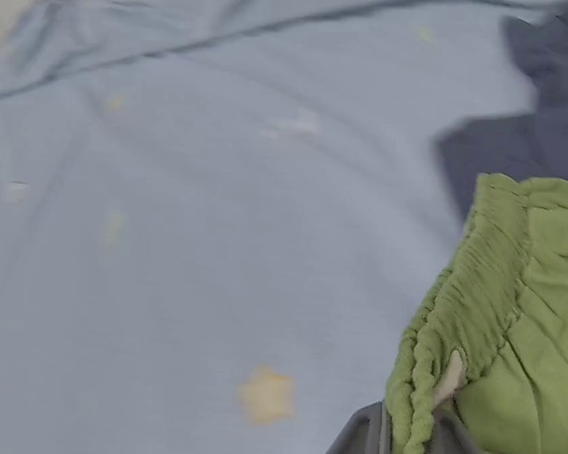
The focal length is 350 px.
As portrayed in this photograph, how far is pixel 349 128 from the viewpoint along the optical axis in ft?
1.032

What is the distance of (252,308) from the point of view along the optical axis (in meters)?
0.249

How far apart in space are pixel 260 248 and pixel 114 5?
0.646 metres

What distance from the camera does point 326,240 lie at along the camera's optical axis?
0.258m

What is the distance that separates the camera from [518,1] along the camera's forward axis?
358 millimetres

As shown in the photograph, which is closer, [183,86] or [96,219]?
[96,219]

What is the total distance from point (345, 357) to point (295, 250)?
0.088m

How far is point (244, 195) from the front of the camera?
12.11 inches

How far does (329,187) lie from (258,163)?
77mm

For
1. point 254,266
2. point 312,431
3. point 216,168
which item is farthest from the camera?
point 216,168

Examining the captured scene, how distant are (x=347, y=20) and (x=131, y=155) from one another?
0.324 metres

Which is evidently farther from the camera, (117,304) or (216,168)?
(216,168)

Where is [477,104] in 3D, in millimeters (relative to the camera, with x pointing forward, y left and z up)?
(287, -179, 121)

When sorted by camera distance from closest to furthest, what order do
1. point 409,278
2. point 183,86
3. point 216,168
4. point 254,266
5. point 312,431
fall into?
point 312,431 → point 409,278 → point 254,266 → point 216,168 → point 183,86

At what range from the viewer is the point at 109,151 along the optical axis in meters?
0.416

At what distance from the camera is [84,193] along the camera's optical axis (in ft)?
1.271

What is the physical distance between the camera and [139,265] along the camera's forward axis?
0.304 meters

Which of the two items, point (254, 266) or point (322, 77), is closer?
point (254, 266)

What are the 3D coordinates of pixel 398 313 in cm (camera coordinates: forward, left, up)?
(21.2, -7.2, -5.7)

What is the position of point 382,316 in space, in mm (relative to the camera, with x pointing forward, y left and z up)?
(215, -61, -58)

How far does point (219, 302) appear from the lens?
0.260 metres

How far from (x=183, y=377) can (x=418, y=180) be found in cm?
22.9

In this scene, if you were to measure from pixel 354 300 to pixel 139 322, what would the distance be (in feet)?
0.558
